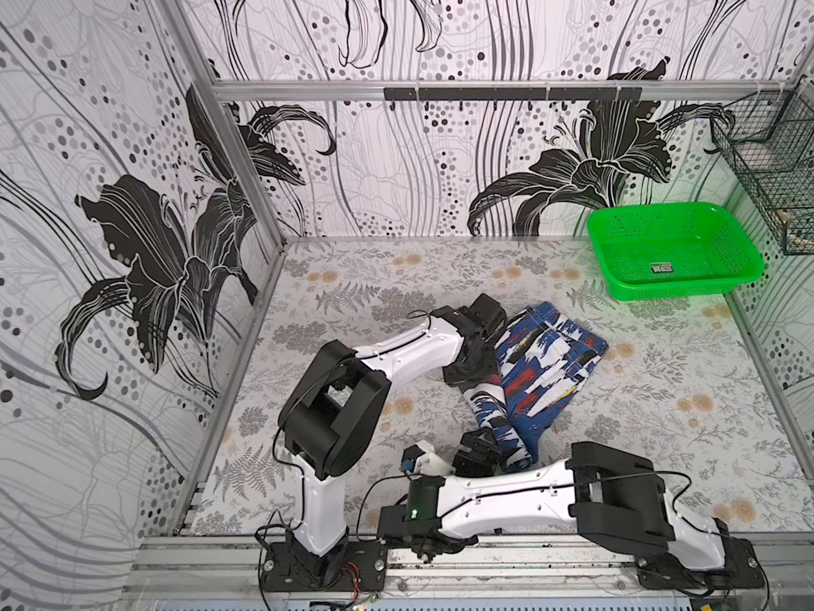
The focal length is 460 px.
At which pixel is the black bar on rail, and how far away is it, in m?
(406, 93), 0.931 m
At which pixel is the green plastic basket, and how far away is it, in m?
(645, 251), 1.202 m
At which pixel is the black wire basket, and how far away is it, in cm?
(810, 173), 90.5 cm
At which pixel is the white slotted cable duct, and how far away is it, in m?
(659, 609), 0.718 m
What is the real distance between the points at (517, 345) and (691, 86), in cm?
64.8
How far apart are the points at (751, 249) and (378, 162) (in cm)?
92.4
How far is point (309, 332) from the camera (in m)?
1.055
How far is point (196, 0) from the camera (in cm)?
81.8
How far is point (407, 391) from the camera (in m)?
0.964
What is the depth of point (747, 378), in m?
0.974
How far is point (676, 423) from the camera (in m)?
0.910
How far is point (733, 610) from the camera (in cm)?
72.6
